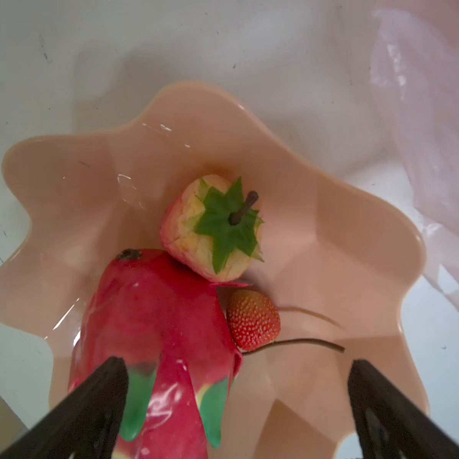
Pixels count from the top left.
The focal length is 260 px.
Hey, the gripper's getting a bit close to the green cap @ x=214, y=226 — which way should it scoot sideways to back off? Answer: right
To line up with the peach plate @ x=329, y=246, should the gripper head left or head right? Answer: right
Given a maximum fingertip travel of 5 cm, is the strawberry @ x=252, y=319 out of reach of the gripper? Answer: yes
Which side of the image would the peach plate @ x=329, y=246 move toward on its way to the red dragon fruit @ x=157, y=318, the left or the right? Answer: left
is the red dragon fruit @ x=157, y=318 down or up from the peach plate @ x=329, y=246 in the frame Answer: down
